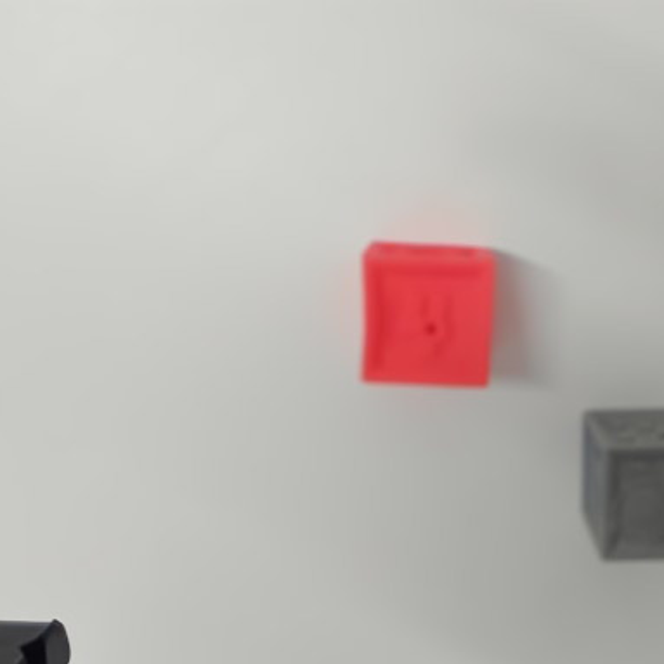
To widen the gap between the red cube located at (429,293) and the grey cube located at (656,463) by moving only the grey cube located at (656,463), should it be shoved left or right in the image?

right

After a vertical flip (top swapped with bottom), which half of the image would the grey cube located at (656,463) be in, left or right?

right

